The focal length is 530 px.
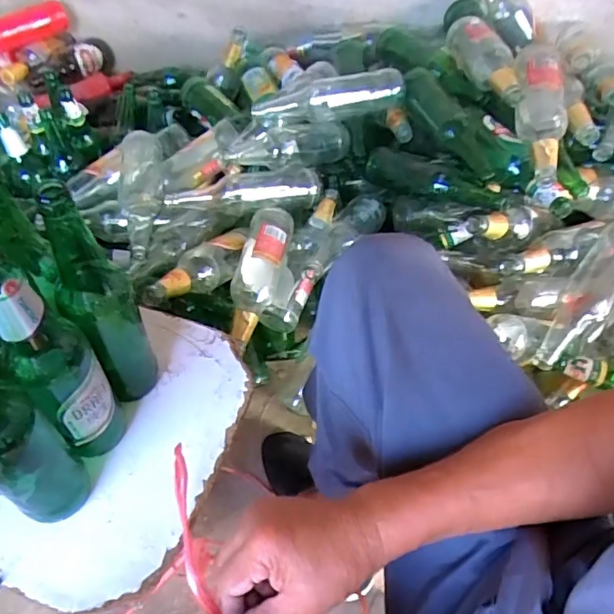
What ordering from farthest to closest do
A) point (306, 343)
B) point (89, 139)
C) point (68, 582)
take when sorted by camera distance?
1. point (89, 139)
2. point (306, 343)
3. point (68, 582)

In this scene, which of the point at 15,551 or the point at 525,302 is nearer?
the point at 15,551

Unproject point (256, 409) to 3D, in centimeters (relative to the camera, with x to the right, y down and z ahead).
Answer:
(-8.5, 17.2, 87.3)

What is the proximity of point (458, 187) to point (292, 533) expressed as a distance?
655mm

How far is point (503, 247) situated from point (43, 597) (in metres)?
0.77

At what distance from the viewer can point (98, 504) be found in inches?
19.37

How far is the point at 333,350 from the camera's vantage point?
0.48 m

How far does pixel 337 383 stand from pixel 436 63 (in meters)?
0.75

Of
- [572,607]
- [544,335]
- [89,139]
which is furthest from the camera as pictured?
[89,139]

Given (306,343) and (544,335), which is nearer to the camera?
(544,335)

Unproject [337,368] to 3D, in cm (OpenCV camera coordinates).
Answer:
(2.7, 5.7, 48.5)

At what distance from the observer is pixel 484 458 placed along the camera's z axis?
383mm

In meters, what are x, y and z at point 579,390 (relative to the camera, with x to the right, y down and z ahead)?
(0.382, 0.119, 0.770)

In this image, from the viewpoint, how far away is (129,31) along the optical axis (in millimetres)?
1233

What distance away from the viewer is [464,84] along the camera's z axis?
0.92 metres

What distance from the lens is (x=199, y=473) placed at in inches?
20.45

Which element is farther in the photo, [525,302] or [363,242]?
[525,302]

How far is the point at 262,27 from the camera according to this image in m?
1.18

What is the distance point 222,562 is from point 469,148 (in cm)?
73.8

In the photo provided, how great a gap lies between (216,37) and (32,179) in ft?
1.83

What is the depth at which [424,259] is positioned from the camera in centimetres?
47.7

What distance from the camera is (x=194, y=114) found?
100.3 centimetres

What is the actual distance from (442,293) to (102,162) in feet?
2.33
